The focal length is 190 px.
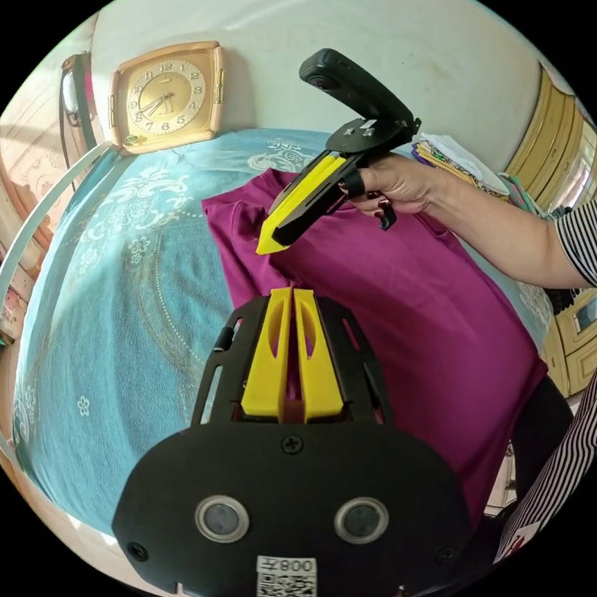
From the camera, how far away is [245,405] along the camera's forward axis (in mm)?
62

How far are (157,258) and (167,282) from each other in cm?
5.6

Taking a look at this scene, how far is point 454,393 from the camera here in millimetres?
209

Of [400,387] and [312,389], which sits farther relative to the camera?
[400,387]

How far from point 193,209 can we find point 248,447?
0.37 m

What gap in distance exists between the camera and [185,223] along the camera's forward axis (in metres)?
0.28

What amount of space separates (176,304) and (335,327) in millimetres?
204

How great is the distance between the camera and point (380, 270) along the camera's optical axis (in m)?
0.29

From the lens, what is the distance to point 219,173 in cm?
37.1

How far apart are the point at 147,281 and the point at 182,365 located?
13.4 centimetres

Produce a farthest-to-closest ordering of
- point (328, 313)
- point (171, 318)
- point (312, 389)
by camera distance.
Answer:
point (171, 318) → point (328, 313) → point (312, 389)

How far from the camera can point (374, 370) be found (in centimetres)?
7.5

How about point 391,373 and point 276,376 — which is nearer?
point 276,376

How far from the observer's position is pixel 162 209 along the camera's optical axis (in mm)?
294

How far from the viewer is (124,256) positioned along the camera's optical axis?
0.751 ft

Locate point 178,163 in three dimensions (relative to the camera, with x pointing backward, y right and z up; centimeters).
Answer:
(-38.5, -32.1, 36.3)

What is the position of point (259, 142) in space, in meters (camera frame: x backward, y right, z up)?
(-0.484, -0.120, 0.485)

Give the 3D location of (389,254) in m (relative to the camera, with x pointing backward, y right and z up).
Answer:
(-0.313, 0.158, 0.077)

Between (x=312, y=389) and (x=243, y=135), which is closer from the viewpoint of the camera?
(x=312, y=389)

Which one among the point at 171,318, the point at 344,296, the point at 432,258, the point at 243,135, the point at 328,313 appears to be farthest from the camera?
the point at 243,135

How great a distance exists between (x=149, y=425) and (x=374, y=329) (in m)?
0.28

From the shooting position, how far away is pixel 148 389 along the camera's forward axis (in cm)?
15.5

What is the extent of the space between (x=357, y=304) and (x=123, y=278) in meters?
0.34
